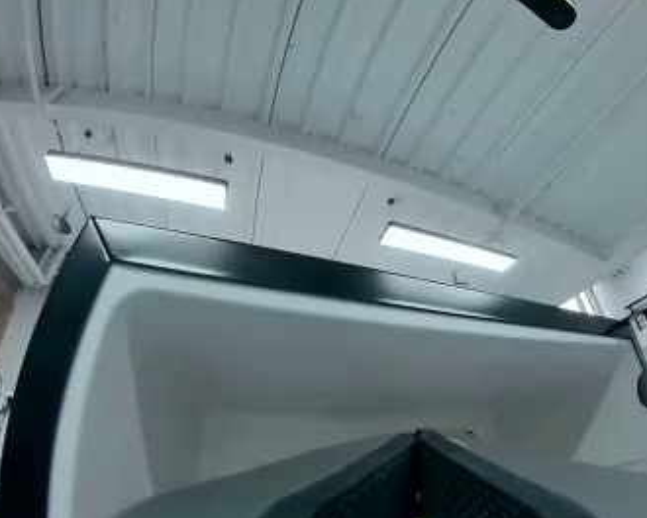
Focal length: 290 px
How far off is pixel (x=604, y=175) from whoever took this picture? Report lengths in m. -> approx. 1.65 m
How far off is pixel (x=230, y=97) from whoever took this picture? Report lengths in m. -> approx. 1.66 m
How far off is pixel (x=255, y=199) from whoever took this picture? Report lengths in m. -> approx. 2.25 m
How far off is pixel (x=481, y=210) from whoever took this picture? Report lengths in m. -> approx. 1.90 m
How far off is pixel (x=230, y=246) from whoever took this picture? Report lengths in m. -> approx. 0.13 m
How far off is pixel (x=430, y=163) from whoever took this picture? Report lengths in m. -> approx. 1.88 m
